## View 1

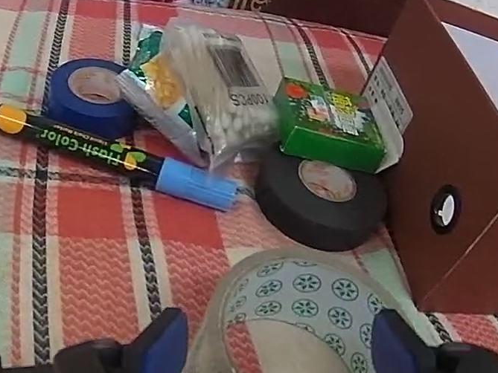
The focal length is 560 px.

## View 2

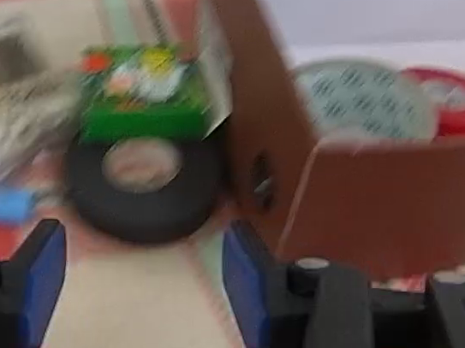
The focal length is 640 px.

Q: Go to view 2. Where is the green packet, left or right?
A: Left
